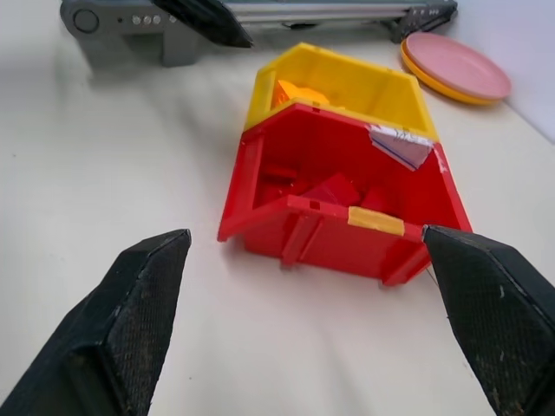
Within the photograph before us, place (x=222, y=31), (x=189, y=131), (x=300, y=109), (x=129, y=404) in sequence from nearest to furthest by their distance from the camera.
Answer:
(x=129, y=404)
(x=222, y=31)
(x=300, y=109)
(x=189, y=131)

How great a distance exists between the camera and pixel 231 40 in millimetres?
233

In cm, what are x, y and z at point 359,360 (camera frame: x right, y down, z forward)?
(5.9, 10.5, 23.3)

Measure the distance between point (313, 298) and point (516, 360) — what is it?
0.194 meters

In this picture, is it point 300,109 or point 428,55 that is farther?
point 428,55

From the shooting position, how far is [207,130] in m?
0.346

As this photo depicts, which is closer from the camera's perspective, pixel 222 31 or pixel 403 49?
pixel 222 31

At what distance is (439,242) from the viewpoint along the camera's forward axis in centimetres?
9.4

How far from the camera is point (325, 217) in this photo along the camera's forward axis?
0.695 ft

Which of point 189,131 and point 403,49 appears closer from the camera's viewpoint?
point 189,131

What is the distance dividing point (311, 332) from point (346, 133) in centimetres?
16.0

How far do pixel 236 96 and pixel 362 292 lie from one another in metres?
0.261

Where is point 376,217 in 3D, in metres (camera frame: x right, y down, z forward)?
(0.066, 0.006, 0.218)

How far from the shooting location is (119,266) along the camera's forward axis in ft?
0.240

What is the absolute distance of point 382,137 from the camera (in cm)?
28.5

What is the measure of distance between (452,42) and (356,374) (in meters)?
0.652

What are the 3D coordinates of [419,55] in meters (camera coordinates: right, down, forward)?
(0.250, -0.263, 0.579)

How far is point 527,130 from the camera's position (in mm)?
551

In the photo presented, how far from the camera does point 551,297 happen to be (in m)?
0.062

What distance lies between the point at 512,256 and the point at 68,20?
38.6 centimetres

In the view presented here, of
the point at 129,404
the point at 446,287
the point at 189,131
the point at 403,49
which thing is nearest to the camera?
the point at 129,404

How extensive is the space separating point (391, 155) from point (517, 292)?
0.248 m

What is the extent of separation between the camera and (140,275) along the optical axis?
7.0 centimetres
